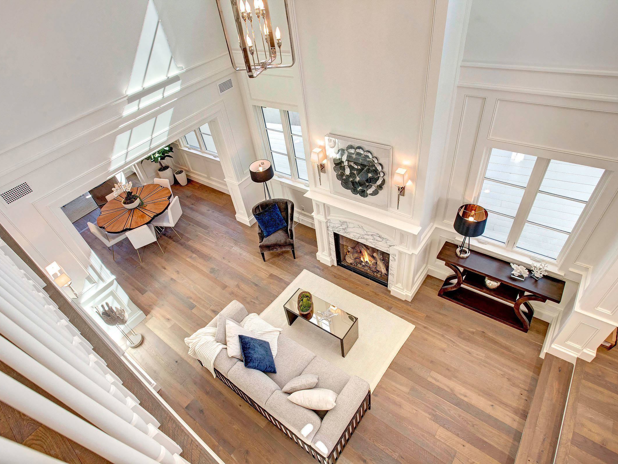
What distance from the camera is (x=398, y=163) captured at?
13.5ft

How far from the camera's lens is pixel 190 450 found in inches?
43.2

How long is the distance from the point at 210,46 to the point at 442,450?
5.68 meters

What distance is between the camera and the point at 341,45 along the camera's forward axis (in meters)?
3.71

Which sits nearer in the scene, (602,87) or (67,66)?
(602,87)

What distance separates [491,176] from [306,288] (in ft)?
9.54

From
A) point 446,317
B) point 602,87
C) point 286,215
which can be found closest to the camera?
point 602,87

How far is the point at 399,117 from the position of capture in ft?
12.4

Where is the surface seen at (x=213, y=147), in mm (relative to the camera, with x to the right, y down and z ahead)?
(-1910, -1688, 7479)

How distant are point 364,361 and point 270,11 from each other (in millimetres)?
4515

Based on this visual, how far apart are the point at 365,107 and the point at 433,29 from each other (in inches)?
39.5

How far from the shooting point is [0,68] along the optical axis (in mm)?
3404

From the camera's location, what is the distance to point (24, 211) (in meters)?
3.91

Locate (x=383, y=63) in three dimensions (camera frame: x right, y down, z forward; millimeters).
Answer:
(696, -1591, 3564)

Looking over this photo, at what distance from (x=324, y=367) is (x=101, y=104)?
386 cm

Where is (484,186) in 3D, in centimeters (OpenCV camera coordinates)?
(199, -51, 433)

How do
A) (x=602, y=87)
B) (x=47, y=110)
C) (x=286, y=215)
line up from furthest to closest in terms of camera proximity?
1. (x=286, y=215)
2. (x=47, y=110)
3. (x=602, y=87)

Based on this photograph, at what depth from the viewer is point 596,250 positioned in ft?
12.8

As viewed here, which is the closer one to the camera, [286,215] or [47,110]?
[47,110]

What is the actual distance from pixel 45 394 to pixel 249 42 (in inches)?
86.3

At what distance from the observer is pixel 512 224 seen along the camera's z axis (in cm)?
441

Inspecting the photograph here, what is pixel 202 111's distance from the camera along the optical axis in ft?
17.8
